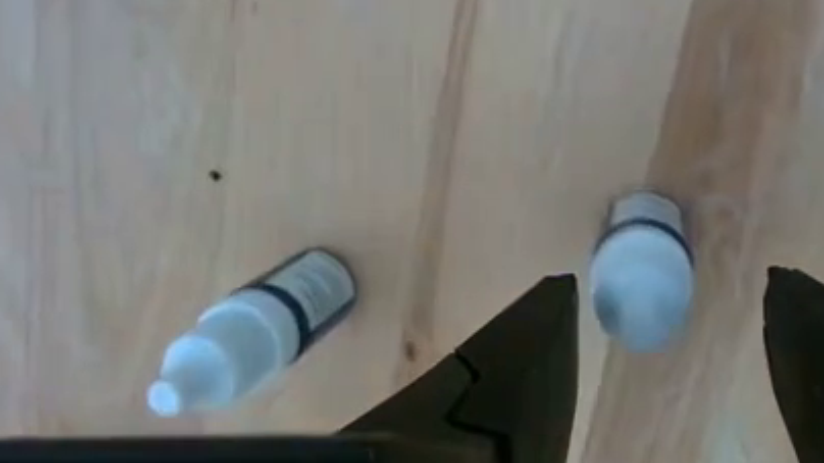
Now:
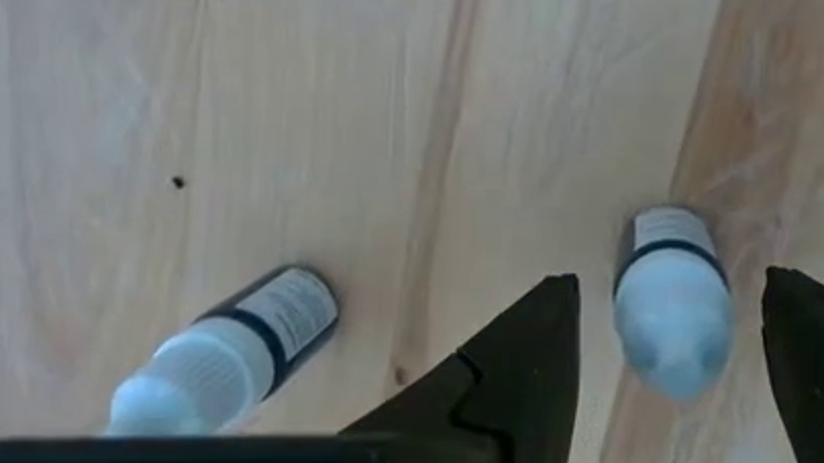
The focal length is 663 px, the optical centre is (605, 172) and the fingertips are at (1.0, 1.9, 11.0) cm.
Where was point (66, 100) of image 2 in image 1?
[117, 106]
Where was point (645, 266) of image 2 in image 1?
[620, 240]
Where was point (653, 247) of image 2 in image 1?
[627, 224]
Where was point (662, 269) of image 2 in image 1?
[632, 242]
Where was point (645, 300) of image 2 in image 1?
[617, 269]
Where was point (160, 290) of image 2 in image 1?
[197, 274]
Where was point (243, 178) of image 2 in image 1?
[271, 171]
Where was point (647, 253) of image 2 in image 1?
[621, 229]
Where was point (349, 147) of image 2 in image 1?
[365, 142]
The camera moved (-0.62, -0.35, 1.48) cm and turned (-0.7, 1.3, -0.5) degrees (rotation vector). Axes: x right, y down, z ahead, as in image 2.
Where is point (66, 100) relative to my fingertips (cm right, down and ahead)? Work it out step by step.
Same point in image 1: (117, 106)
Lens distortion: small
Without the rotation = (117, 106) rotated by (0.7, -1.3, 0.5) degrees = (93, 92)
Parallax in x = 93 - 66 = 27 px
Pixels from centre = 93 - 605 = -512 px
Depth = (focal length * move right - pixels from centre * move ahead) / parallax = (663 * (-0.62) - (-512) * 1.48) / 27 = (-411.06 - (-757.76)) / 27 = 346.7 / 27 = 12.8 cm
Right of the camera = (x - centre x) * depth / focal length = (66 - 605) * 12.8 / 663 = -10.4 cm
Down from the camera = (y - centre y) * depth / focal length = (100 - 172) * 12.8 / 663 = -1.4 cm
Offset = (right, down, depth) - fingertips = (-10.4, -1.4, 12.8) - (1.0, 1.9, 11.0) = (-11.4, -3.3, 1.8) cm
If I closed now, would that point be between the fingertips? no
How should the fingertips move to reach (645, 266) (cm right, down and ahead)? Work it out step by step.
Same point in image 1: (620, 240)
Lens distortion: small
Without the rotation = (620, 240) rotated by (0.7, -1.3, 0.5) degrees = (604, 232)
Parallax in x = 604 - 645 = -41 px
Pixels from centre = 604 - 605 = -1 px
Depth = (focal length * move right - pixels from centre * move ahead) / parallax = (663 * (-0.62) - (-1) * 1.48) / (-41) = (-411.06 - (-1.48)) / (-41) = -409.58 / (-41) = 10.0 cm
Right of the camera = (x - centre x) * depth / focal length = (645 - 605) * 10.0 / 663 = 0.6 cm
Down from the camera = (y - centre y) * depth / focal length = (266 - 172) * 10.0 / 663 = 1.4 cm
Offset = (right, down, depth) - fingertips = (0.6, 1.4, 10.0) - (1.0, 1.9, 11.0) = (-0.4, -0.5, -1.0) cm
If I closed now, would that point be between the fingertips? yes
